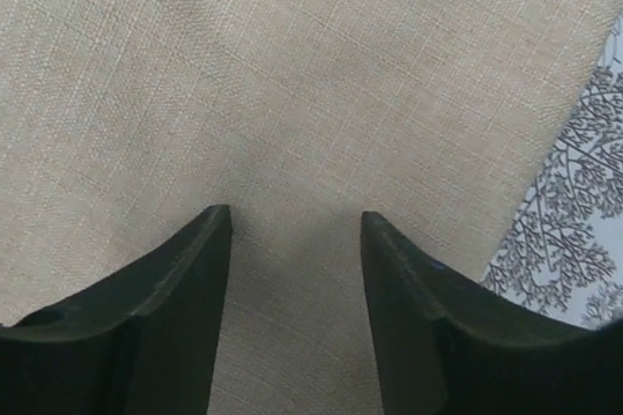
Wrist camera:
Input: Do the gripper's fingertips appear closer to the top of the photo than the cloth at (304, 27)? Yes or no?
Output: No.
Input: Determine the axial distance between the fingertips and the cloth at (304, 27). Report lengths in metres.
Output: 0.039 meters.
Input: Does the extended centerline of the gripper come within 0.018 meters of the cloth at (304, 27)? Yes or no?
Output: No.
